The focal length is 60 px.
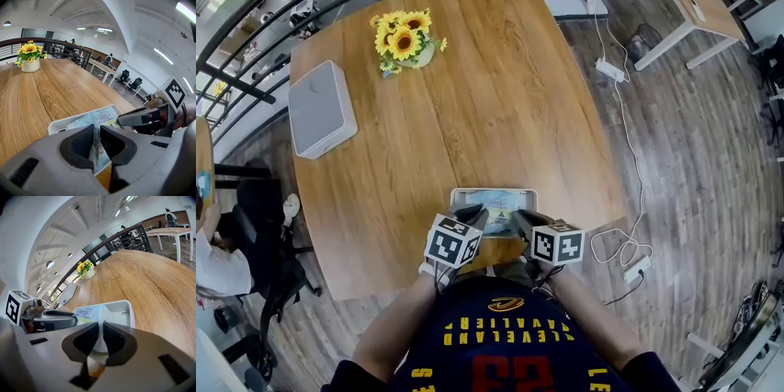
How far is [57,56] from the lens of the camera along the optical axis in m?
2.468

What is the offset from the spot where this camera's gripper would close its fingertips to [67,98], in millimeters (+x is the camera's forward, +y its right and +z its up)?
(108, -129, 49)

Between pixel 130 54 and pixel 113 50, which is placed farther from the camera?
pixel 113 50

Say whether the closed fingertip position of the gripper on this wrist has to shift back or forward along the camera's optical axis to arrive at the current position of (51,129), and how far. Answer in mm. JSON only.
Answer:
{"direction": "back", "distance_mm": 23}

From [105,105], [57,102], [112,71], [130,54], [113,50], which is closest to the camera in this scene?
[57,102]

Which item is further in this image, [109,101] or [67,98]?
[109,101]

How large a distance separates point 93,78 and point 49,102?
38.6cm

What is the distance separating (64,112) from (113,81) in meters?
4.025

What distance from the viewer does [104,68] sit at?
4.605 feet

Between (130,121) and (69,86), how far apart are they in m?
0.298

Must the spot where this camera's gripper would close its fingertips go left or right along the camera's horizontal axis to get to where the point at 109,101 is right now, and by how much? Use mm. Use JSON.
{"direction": "right", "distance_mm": 61}

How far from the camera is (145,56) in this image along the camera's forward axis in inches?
107.16

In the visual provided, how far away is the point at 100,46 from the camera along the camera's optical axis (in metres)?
3.851

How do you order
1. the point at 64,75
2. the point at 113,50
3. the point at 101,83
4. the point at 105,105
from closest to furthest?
1. the point at 105,105
2. the point at 64,75
3. the point at 101,83
4. the point at 113,50

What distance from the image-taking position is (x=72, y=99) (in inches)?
8.92

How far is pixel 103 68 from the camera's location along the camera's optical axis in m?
1.411

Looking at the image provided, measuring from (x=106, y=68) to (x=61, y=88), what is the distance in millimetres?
1498

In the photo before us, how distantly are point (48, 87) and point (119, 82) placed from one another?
4.442 m

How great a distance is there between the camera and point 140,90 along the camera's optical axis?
3691 mm

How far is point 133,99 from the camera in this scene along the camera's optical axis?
2.927 meters

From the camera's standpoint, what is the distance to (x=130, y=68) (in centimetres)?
355.4

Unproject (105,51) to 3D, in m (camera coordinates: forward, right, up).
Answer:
(3.866, 0.636, 3.676)

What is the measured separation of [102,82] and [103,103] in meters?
0.274

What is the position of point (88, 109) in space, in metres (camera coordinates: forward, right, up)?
(0.228, -0.038, -0.047)

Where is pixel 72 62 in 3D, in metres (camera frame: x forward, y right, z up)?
(0.602, -0.307, 0.425)

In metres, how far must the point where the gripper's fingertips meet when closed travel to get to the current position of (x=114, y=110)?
0.126

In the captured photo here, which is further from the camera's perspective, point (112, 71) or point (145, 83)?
point (145, 83)
